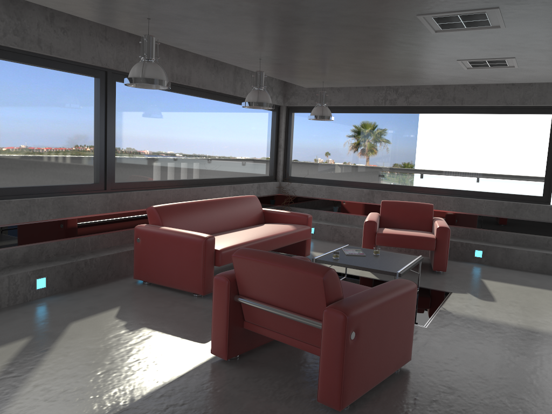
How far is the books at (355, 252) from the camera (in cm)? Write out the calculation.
Edge pixels: (343, 251), (363, 252)
Real span ≈ 24.7 cm
Span in pixels = sqrt((363 - 343)^2 + (252 - 251)^2) = 20 px
Focal length ≈ 480 px
Depth = focal length * real span / span in pixels = 480 * 24.7 / 20 = 592.8 cm
